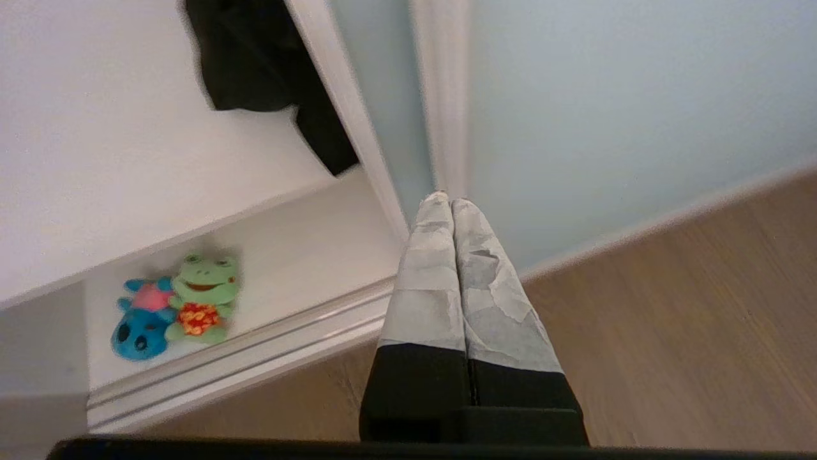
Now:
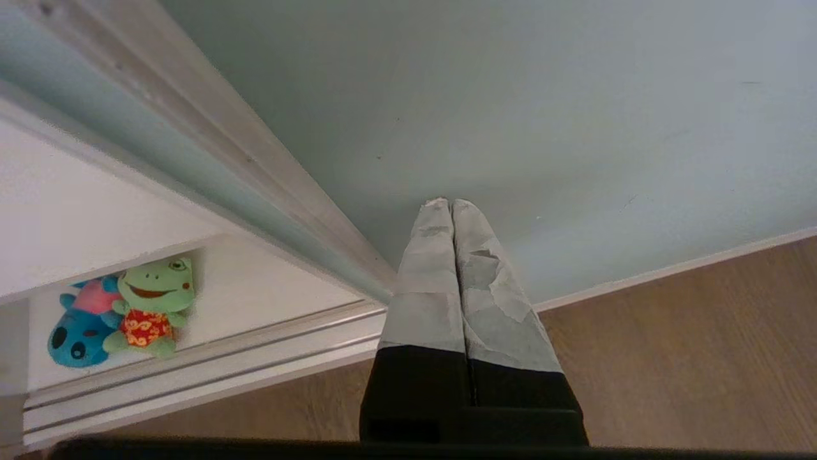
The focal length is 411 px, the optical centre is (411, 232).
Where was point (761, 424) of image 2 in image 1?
[737, 352]
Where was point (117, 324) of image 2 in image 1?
[174, 317]
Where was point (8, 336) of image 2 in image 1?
[71, 341]
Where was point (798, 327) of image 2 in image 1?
[757, 269]
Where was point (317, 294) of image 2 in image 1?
[346, 278]
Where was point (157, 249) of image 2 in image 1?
[261, 199]
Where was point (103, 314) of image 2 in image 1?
[160, 310]
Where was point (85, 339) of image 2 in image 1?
[147, 332]
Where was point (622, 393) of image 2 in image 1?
[618, 339]
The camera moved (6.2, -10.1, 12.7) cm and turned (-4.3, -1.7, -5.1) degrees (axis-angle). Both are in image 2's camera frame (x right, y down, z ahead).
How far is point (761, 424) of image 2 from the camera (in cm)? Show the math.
Match in image 1: (737, 352)
Lens distortion: small
Without the rotation = (737, 352) rotated by (4.3, 1.7, 5.1) degrees = (739, 350)
Parallax in y = 350 − 424 = -74 px
Pixels from centre = 350 − 232 = 118 px
Depth = (focal length × move down − pixels from centre × move ahead) ÷ parallax = (411 × (-10.1) − 118 × 12.7) ÷ (-74) = (-4151.1 − 1498.6) ÷ (-74) = -5649.7 ÷ (-74) = 76.3 cm
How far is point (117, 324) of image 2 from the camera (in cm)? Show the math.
Match in image 1: (174, 317)
Lens distortion: small
Without the rotation = (174, 317) rotated by (4.3, 1.7, 5.1) degrees = (187, 264)
Parallax in x = 187 − 117 = 70 px
Pixels from centre = 187 − 411 = -224 px
Depth = (focal length × move right − pixels from centre × move ahead) ÷ parallax = (411 × 6.2 − (-224) × 12.7) ÷ 70 = (2548.2 − (-2844.8)) ÷ 70 = 5393 ÷ 70 = 77.0 cm
